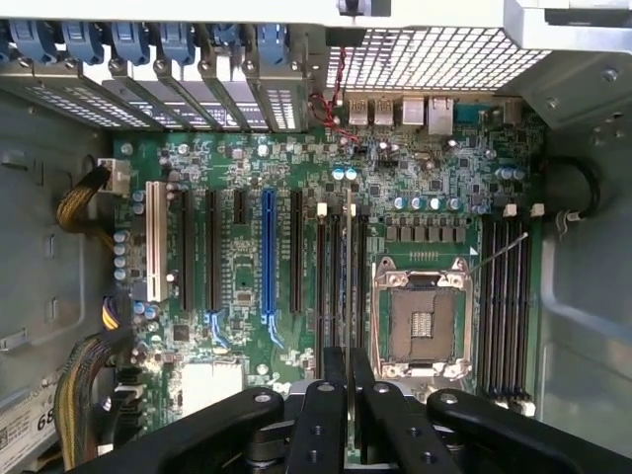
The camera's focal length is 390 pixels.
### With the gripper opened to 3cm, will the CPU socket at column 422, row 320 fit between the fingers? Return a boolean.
false

